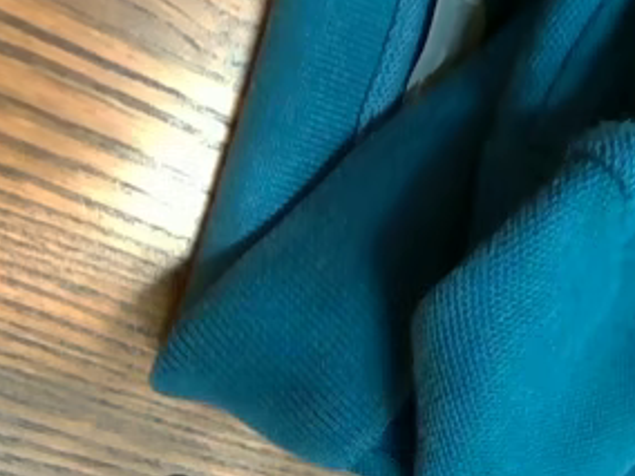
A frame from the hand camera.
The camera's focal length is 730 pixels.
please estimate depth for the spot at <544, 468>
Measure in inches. 6.2 inches
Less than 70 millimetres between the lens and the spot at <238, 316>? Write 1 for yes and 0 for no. 0
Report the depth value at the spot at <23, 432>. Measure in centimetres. 15.3 centimetres
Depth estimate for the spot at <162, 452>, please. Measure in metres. 0.161 metres
